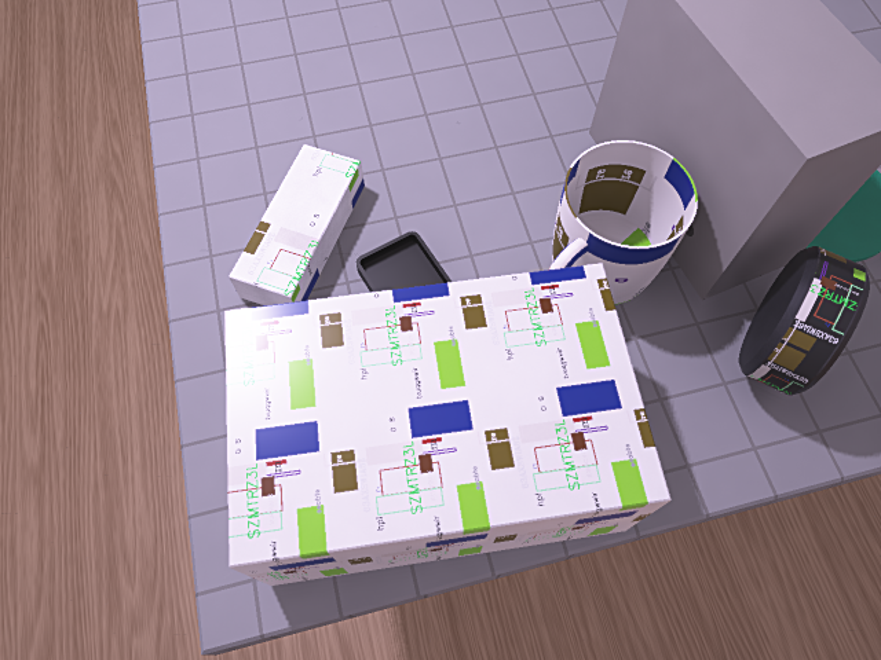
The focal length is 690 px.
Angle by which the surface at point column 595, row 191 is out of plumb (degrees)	4
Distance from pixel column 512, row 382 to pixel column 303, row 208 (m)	0.202
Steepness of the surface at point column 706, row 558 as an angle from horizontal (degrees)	0
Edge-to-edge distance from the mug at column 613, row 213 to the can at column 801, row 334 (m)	0.065
